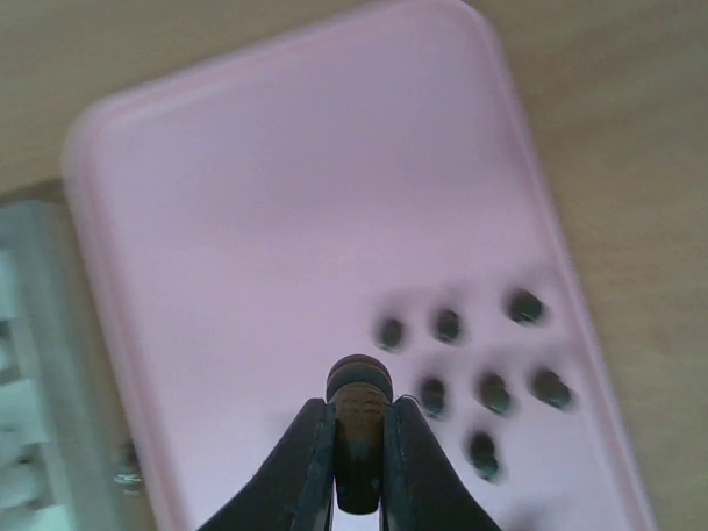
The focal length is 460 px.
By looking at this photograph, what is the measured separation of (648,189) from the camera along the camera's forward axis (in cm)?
21.7

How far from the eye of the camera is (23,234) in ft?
0.72

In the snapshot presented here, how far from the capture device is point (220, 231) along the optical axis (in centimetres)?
23.4

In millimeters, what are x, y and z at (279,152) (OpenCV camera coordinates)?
(-38, -58, 233)

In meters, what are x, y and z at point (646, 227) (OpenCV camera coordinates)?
(0.141, -0.019, 0.217)

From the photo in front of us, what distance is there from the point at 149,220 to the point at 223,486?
141 millimetres

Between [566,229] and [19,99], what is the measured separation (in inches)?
11.72

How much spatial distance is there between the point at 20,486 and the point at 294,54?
0.811ft

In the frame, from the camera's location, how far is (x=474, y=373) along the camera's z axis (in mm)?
219

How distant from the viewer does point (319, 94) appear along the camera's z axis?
23.2 centimetres

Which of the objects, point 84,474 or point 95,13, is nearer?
point 84,474

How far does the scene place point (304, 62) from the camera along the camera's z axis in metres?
0.23

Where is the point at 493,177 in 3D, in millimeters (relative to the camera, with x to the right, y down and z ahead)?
(68, -43, 222)

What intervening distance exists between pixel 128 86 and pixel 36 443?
18.5 cm

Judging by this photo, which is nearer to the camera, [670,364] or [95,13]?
[670,364]

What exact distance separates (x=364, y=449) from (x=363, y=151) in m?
0.17

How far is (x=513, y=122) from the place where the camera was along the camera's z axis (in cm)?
22.2

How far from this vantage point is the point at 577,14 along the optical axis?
222 millimetres

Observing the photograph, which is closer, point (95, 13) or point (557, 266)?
point (557, 266)

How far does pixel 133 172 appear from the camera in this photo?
0.24m

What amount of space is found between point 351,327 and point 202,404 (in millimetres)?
86
